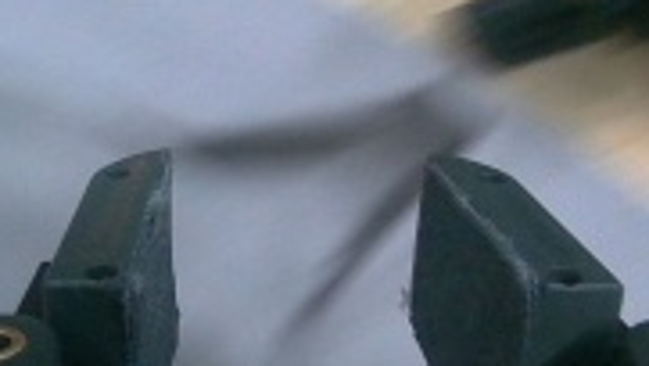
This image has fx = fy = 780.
| dist the surface at 242,37 to the surface at 152,349 | 16.8 centimetres |
| deeper of the surface at 26,342 and the surface at 242,37 | the surface at 242,37 |
| line length the surface at 550,116 to the surface at 26,342 | 20.8 centimetres |
| lens-to-surface at 302,120 distance | 22.6 centimetres |
